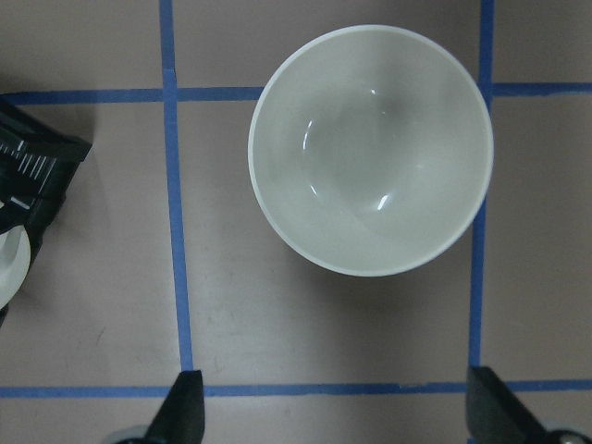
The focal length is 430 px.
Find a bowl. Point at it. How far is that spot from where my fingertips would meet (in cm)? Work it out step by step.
Where the fingertips would meet: at (331, 377), depth ~ 16.0 cm
Bowl: at (371, 138), depth ~ 33.2 cm
Forward = object depth - fingertip depth = 33.2 - 16.0 = 17.2 cm
Right of the fingertips ~ 4.4 cm
Down from the fingertips ~ -12.4 cm
Total distance = sqrt(forward**2 + right**2 + down**2) = sqrt(17.2**2 + 4.4**2 + (-12.4)**2) = 21.7 cm
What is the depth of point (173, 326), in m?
0.355
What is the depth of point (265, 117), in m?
0.267
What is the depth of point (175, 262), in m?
0.347
